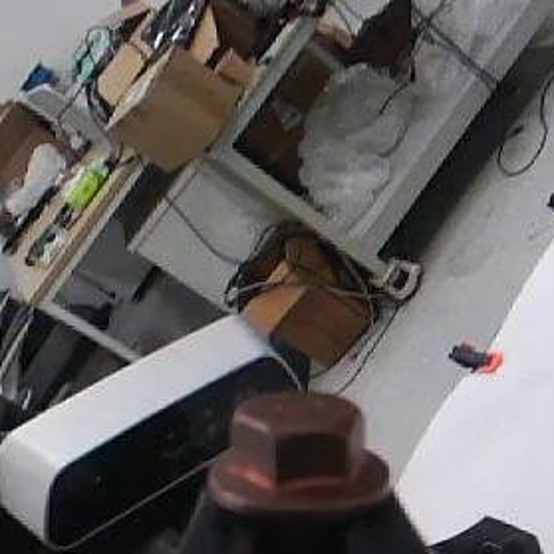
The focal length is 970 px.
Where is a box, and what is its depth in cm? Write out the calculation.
Location: (177, 108)
Opposite edges: (145, 154), (204, 67)
Apparent span = √((204 - 145)² + (154 - 67)²) = 105 px
Actual span ≈ 27.3 cm
Depth = focal length × actual span / apparent span = 970 × 27.3 / 105 = 252.2 cm
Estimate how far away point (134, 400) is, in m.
0.253
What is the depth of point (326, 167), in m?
2.807
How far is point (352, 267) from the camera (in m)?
2.755
